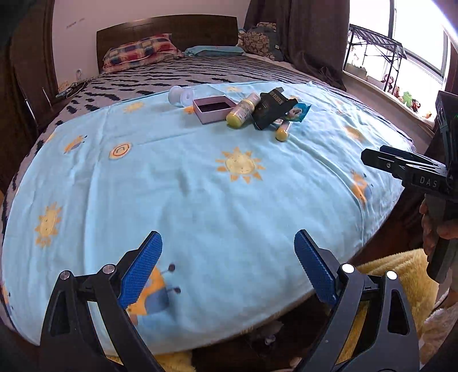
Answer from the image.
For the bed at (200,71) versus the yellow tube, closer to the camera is the yellow tube.
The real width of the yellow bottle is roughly 0.03 m.
